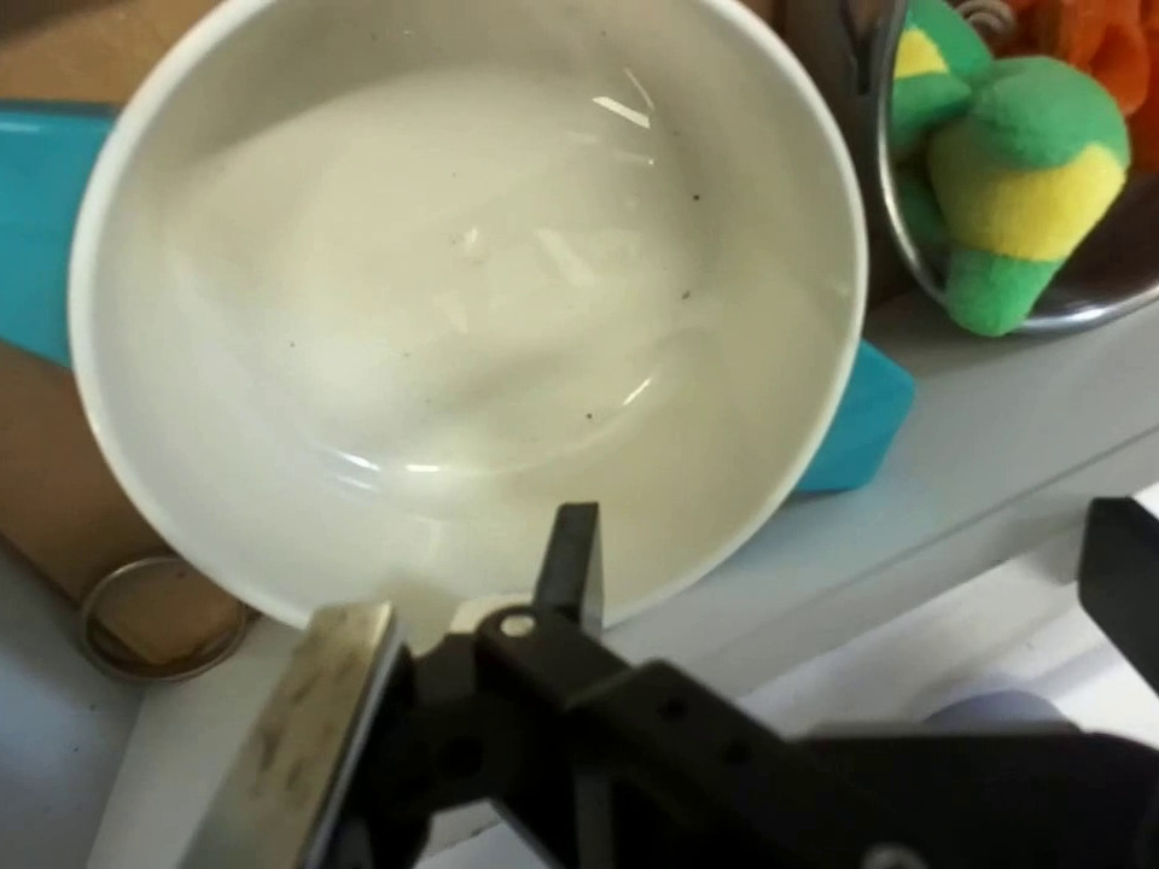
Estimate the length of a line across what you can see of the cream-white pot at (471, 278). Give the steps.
Physical size ≈ 12.1 cm
Opposite edges: (69, 322), (861, 322)
Size in pixels = 861 - 69 = 792 px
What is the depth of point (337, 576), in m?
0.164
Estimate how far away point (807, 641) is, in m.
0.157
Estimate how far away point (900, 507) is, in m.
0.179
